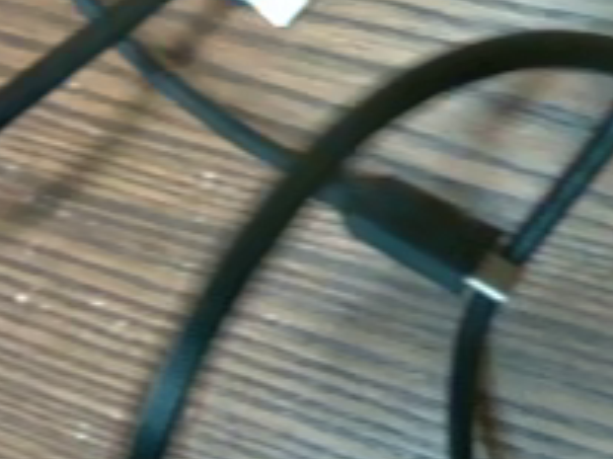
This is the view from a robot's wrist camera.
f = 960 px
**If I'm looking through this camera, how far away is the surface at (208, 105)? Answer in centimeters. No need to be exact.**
approx. 18 centimetres

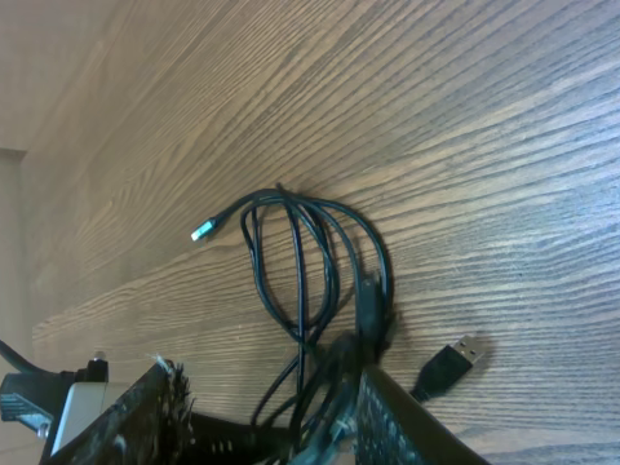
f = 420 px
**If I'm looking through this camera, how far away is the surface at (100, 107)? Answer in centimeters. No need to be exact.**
approx. 60 centimetres

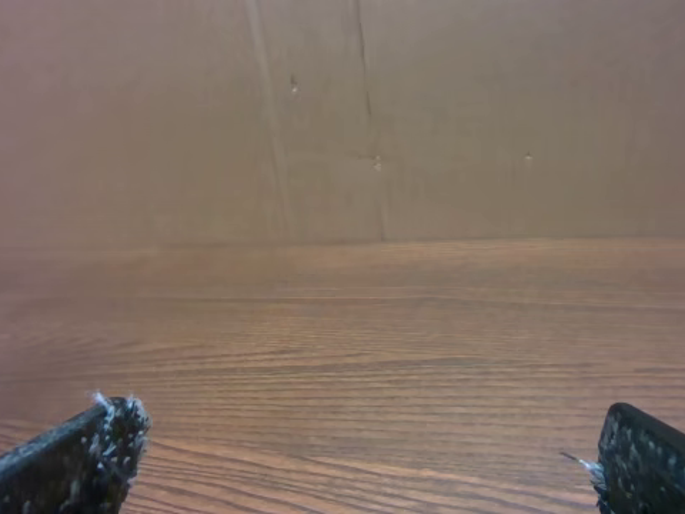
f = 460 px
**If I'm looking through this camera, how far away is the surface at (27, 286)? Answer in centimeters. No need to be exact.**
approx. 72 centimetres

